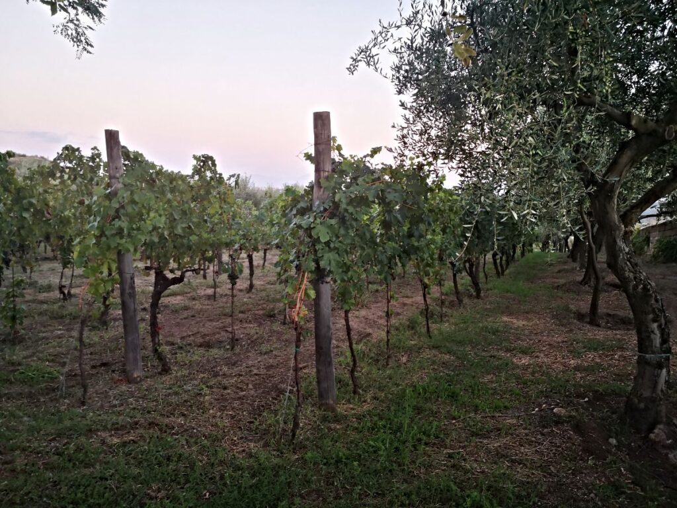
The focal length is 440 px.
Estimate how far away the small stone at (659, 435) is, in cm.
422.3
